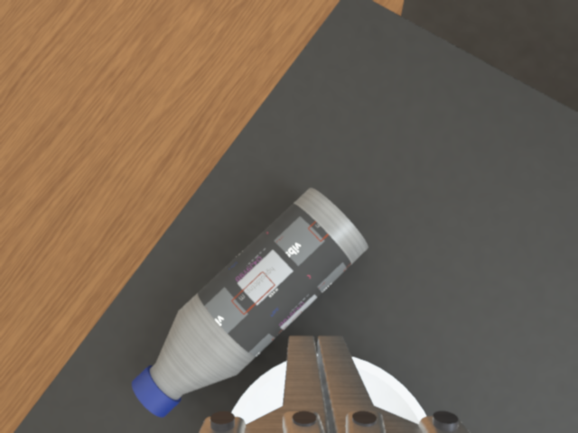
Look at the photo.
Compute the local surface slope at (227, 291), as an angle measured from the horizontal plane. 22 degrees
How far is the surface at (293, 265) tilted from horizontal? 14 degrees
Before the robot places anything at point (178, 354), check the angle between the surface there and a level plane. 26 degrees
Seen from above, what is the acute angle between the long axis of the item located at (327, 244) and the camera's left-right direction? 43 degrees
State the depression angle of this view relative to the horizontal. 76 degrees
